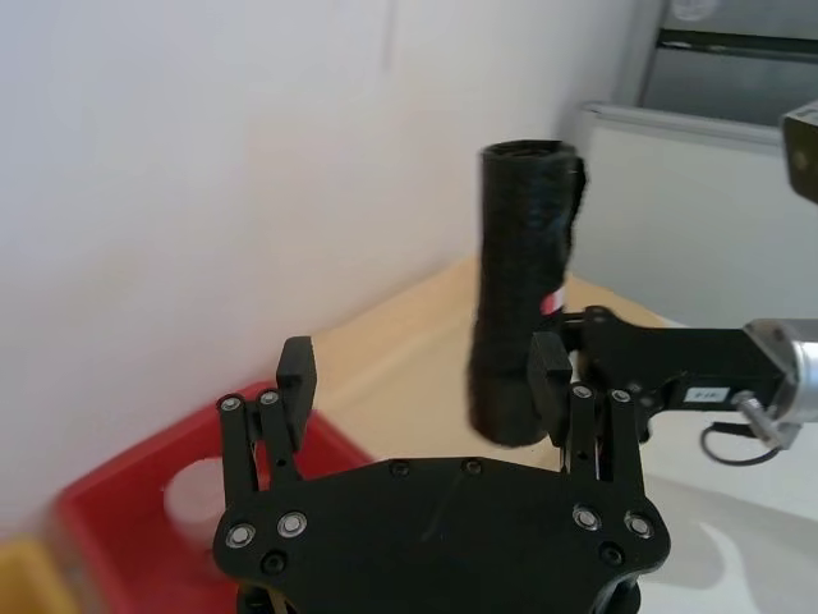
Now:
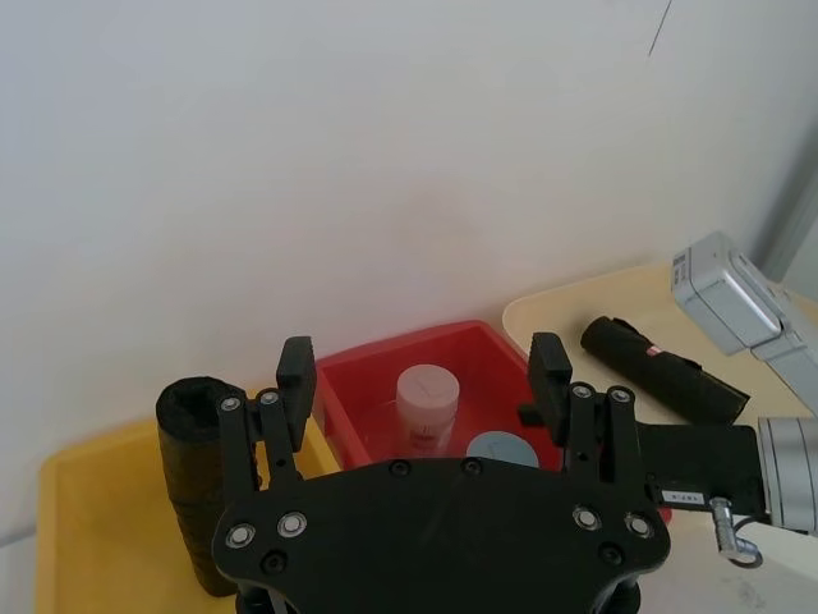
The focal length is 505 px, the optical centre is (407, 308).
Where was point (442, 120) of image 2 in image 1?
[145, 171]
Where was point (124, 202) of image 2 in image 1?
out of view
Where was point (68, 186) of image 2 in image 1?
out of view
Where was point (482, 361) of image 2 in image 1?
hidden
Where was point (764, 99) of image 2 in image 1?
[510, 99]
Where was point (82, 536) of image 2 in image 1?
out of view
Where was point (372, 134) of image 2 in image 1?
[39, 204]
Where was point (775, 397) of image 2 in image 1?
hidden
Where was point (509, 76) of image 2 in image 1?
[221, 108]
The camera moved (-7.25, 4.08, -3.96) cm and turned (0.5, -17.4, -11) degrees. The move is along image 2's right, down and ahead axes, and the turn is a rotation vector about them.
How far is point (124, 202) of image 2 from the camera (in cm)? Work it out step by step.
In image 1: out of view, so can't triangulate
Depth ≈ 28.5 cm
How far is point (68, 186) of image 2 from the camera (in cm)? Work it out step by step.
In image 1: out of view, so can't triangulate
Depth ≈ 26.6 cm
